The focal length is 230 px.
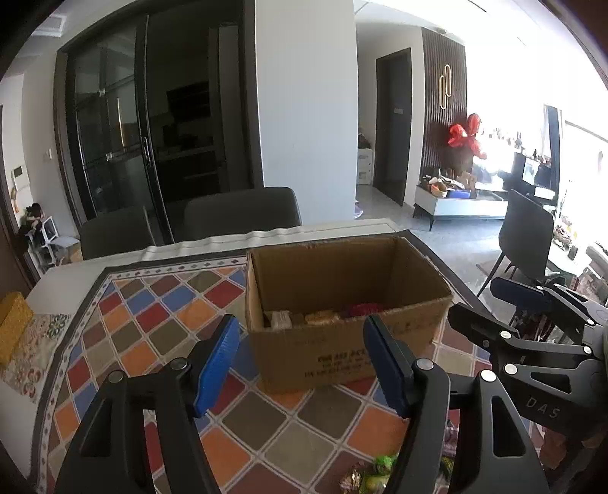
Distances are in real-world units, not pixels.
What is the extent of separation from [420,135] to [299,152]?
1.68m

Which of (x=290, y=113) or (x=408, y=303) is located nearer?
(x=408, y=303)

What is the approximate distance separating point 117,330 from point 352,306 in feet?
1.58

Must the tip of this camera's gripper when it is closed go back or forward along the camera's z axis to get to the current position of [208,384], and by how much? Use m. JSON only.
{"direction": "back", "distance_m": 0.061}

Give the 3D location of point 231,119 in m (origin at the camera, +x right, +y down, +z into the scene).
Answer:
(-0.440, -0.880, 1.244)

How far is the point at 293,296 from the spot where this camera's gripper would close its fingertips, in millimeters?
239

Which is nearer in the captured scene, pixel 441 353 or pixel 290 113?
pixel 441 353

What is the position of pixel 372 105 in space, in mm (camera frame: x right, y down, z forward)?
(1073, -2305, 2852)

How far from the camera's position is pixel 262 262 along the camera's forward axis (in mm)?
326

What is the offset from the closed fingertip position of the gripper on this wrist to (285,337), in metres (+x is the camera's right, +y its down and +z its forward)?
(-0.014, 0.037, 0.075)

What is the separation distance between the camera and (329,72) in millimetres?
1025

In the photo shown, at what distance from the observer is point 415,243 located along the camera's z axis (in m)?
0.61

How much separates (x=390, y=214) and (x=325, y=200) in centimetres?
139.5

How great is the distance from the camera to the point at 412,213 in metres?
2.55

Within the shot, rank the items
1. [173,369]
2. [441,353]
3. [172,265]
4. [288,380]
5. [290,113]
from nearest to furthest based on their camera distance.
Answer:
[173,369]
[288,380]
[441,353]
[172,265]
[290,113]

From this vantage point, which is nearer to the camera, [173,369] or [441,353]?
[173,369]

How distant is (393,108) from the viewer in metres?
2.58

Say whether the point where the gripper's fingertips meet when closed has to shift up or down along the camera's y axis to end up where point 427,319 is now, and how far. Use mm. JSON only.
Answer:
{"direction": "down", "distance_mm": 33}

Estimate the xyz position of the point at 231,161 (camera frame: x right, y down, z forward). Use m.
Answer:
(-0.465, -0.649, 1.422)

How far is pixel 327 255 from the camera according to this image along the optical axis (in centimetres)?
33.5

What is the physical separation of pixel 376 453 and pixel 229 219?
2.260 feet

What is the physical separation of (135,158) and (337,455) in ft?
5.80

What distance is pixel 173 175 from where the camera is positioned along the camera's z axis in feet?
9.25

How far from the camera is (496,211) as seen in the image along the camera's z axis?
2219 mm

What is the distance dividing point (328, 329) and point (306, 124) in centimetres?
129.4

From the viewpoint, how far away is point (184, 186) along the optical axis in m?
2.94

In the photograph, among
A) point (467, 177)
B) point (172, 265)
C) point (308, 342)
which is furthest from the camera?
point (467, 177)
